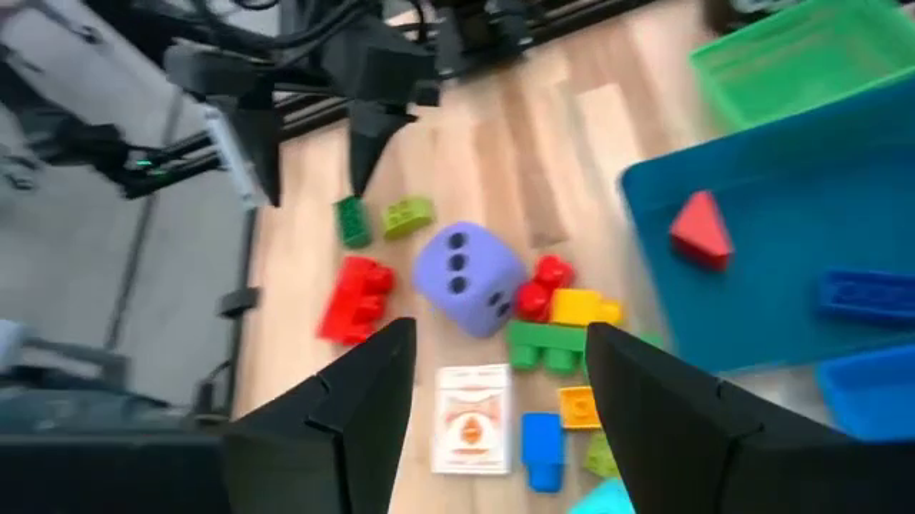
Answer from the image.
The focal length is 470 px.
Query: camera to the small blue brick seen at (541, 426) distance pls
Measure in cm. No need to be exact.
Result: 37 cm
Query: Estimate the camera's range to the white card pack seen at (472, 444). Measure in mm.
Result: 399 mm
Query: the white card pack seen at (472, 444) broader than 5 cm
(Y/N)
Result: Y
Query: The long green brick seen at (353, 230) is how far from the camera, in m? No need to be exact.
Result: 0.55 m
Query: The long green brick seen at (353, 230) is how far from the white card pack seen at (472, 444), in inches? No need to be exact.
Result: 11 in
